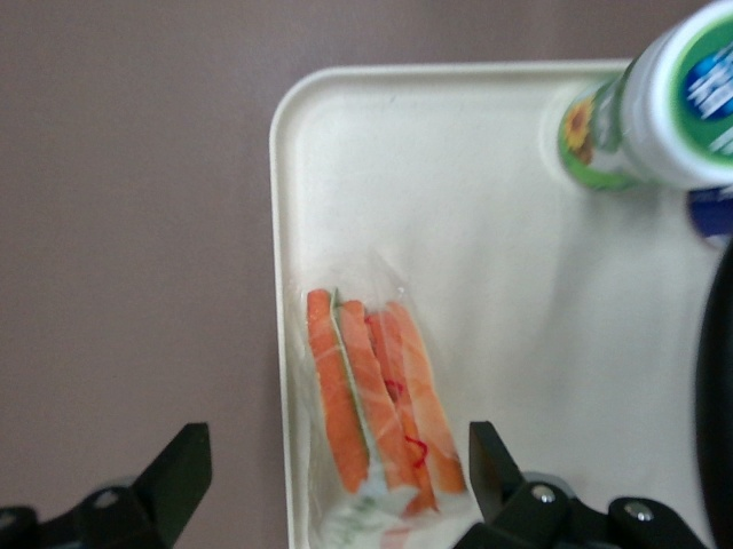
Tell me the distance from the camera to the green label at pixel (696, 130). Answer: About 13.0 centimeters
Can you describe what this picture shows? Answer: A white tray on a brownish surface holds a clear packet of orange sticks and a white and green container, with black gripper fingers at the bottom edge.
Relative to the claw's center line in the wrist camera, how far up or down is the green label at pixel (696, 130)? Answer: 9.9 centimeters up
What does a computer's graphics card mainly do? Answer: It processes and produces the images shown on the screen.
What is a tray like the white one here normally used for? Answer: Holding or carrying items
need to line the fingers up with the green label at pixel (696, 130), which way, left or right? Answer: Right
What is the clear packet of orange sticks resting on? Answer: The clear packet of orange sticks is resting on a white tray.
